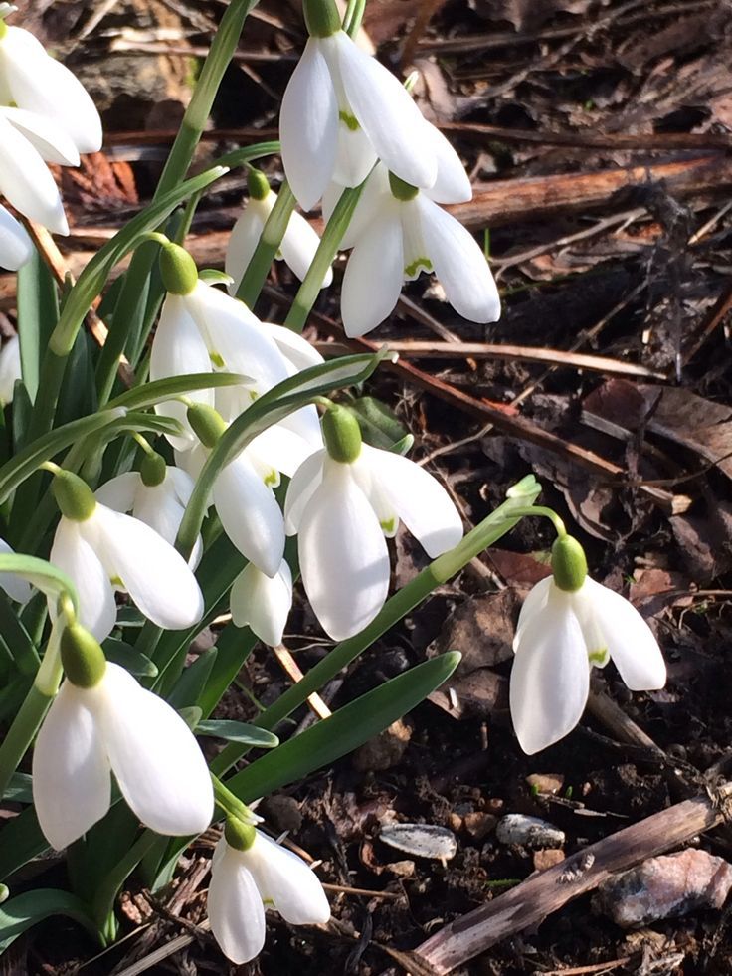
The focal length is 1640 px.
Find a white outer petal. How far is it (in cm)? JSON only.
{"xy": [342, 554], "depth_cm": 21.8}
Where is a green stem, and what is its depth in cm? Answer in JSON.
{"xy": [384, 621], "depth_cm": 24.3}
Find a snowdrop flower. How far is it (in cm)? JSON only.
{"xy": [360, 522], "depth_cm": 22.0}
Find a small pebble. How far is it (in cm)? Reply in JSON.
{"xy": [421, 840], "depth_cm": 30.2}
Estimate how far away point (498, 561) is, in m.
0.353
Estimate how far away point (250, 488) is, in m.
0.225
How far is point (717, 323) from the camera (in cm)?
39.3
